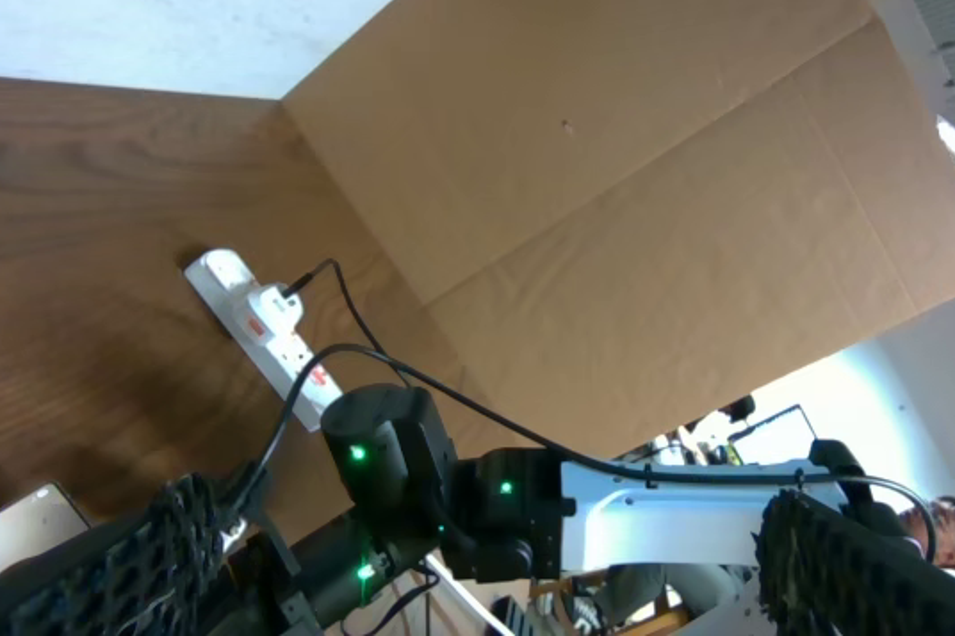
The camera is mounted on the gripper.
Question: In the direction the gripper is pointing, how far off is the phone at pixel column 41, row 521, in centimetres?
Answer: Around 16.0 centimetres to go.

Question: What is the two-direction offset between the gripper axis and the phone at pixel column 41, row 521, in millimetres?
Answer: It's 245 millimetres left and 166 millimetres down.

